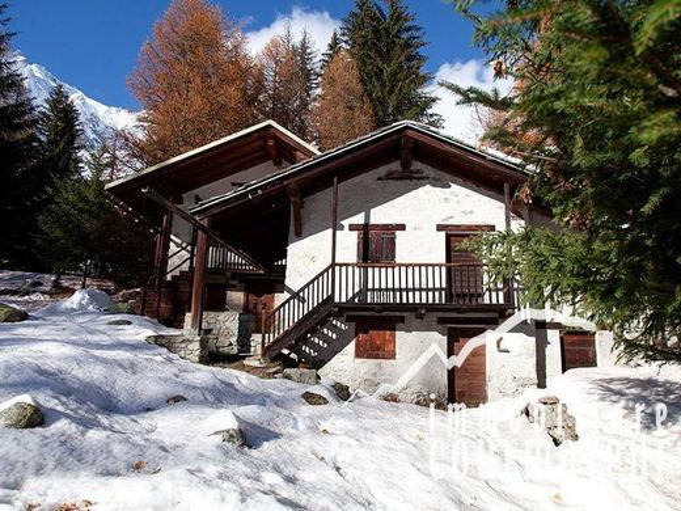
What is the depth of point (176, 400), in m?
7.492
